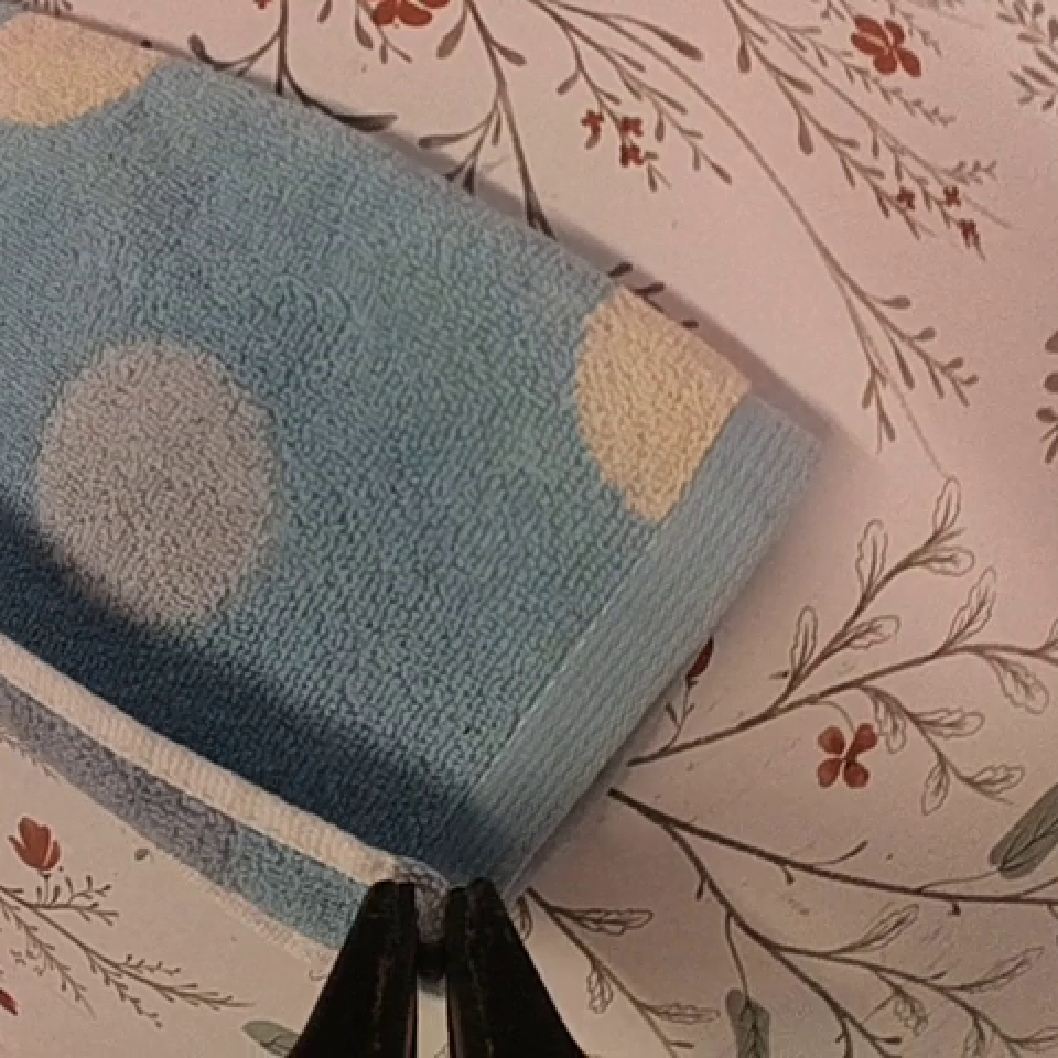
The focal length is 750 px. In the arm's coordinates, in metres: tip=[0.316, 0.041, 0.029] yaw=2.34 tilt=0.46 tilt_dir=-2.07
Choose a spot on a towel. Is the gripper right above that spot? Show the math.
Towel: at (331, 472)
Spot straight below the gripper: (430, 907)
Offset right in the picture ≈ -0.016 m
Offset up in the picture ≈ 0.060 m
Picture right, in the arm's axes = (cos(yaw), sin(yaw)) = (cos(2.34), sin(2.34)) = (-0.696, 0.718)
Picture up, in the arm's axes = (-sin(yaw), cos(yaw)) = (-0.718, -0.696)
Move = offset right · picture right + offset up · picture up = -0.016 · (-0.696, 0.718) + 0.060 · (-0.718, -0.696) = (-0.032, -0.053) m
Target = tip + move = (0.316, 0.041) + (-0.032, -0.053) = (0.284, -0.012) m
Length of the move = √((-0.032)² + (-0.053)²) = 0.062 m
Lined up (within 0.02 m)? 0.062 ≥ 0.02, so no
